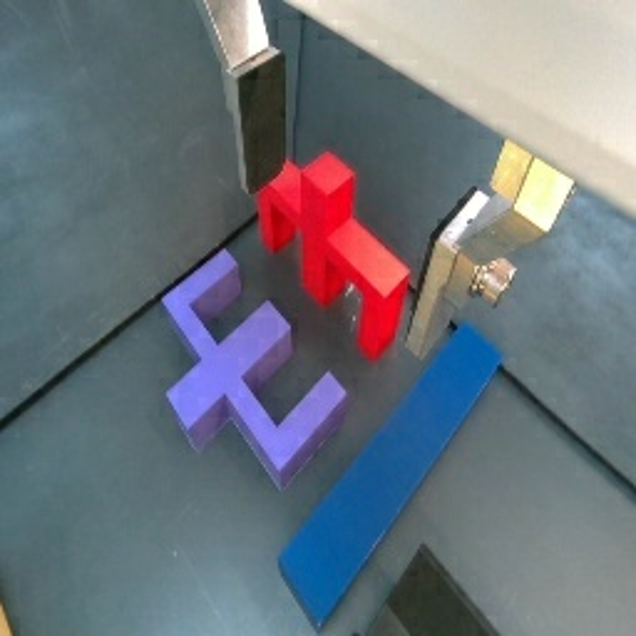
Question: Depth estimate for pixel (351, 177), please. Report lengths in centimetres.
Answer: 30.3

Question: Depth estimate for pixel (532, 525), please. Report lengths in centimetres.
Answer: 27.9

Question: Depth estimate for pixel (505, 577), please. Report lengths in centimetres.
Answer: 26.3

Question: Depth estimate for pixel (334, 331), please. Report lengths in centimetres.
Answer: 35.7

